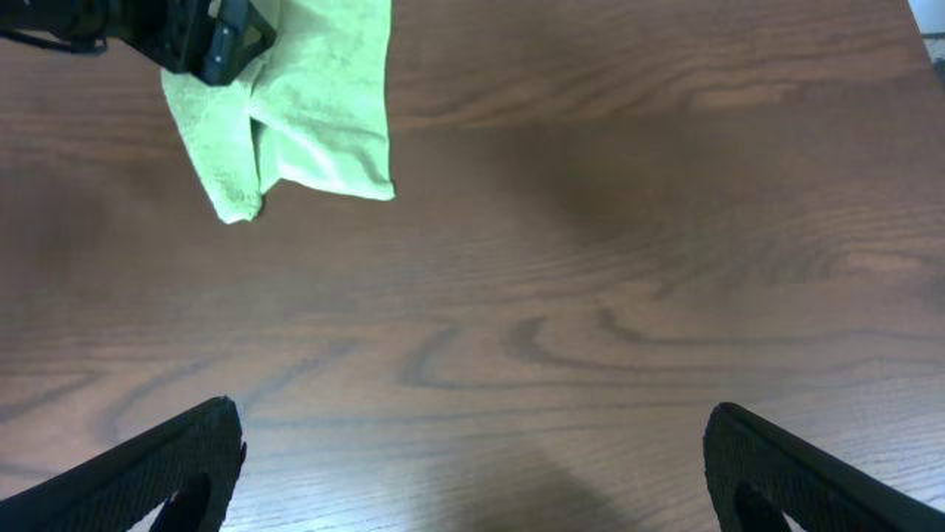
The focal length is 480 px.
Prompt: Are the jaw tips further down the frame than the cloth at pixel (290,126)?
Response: yes

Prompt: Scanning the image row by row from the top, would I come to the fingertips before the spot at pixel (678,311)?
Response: no

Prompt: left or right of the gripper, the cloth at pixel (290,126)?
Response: left

